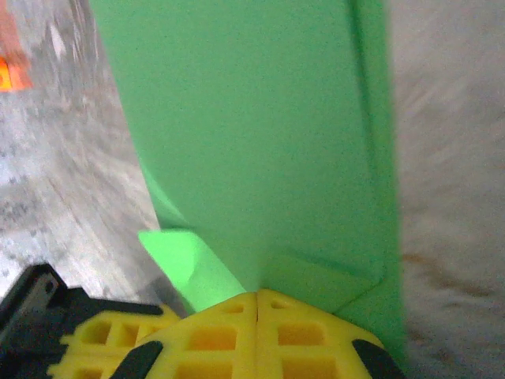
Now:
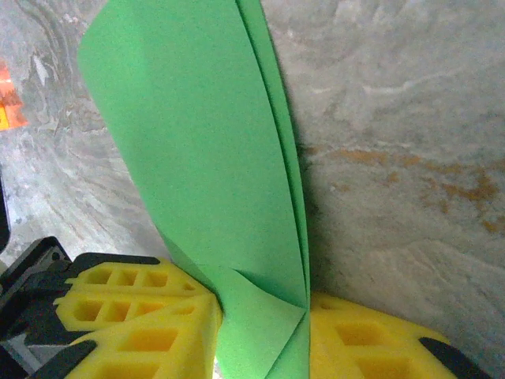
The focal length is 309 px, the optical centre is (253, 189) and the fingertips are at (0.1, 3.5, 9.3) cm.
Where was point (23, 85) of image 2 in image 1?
[32, 50]
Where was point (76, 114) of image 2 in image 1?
[96, 104]
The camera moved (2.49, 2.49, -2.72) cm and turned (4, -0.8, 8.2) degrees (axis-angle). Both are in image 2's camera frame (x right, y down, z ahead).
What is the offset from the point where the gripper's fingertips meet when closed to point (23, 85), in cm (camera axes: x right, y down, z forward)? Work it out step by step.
Match in image 1: (32, 50)
Lens distortion: small
Without the rotation = (32, 50) rotated by (-4, 0.8, -8.2) degrees = (28, 107)
Disparity in y = 107 − 85 = 22 px
Pixels from centre = 107 − 189 = -82 px
Depth = (focal length × move down − pixels from centre × move ahead) ÷ disparity = (309 × 2.49 − (-82) × (-2.72)) ÷ 22 = (769.41 − 223.04) ÷ 22 = 546.37 ÷ 22 = 24.8 cm
Right of the camera ≈ -18.7 cm
Down from the camera ≈ -8.5 cm
Offset = (right, down, depth) − fingertips = (-18.7, -8.5, 24.8) − (0.1, 3.5, 9.3) = (-18.8, -12.0, 15.5) cm
Between the fingers? no
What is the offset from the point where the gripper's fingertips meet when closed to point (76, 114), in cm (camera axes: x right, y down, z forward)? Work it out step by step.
Match in image 1: (96, 104)
Lens distortion: small
Without the rotation = (96, 104) rotated by (-4, 0.8, -8.2) degrees = (95, 150)
Disparity in y = 150 − 114 = 36 px
Pixels from centre = 150 − 189 = -39 px
Depth = (focal length × move down − pixels from centre × move ahead) ÷ disparity = (309 × 2.49 − (-39) × (-2.72)) ÷ 36 = (769.41 − 106.08) ÷ 36 = 663.33 ÷ 36 = 18.4 cm
Right of the camera = (x − centre x) × depth ÷ focal length = (76 − 253) × 18.4 ÷ 309 = -10.5 cm
Down from the camera = (y − centre y) × depth ÷ focal length = (114 − 189) × 18.4 ÷ 309 = -4.5 cm
Offset = (right, down, depth) − fingertips = (-10.5, -4.5, 18.4) − (0.1, 3.5, 9.3) = (-10.6, -8.0, 9.1) cm
Between the fingers? no
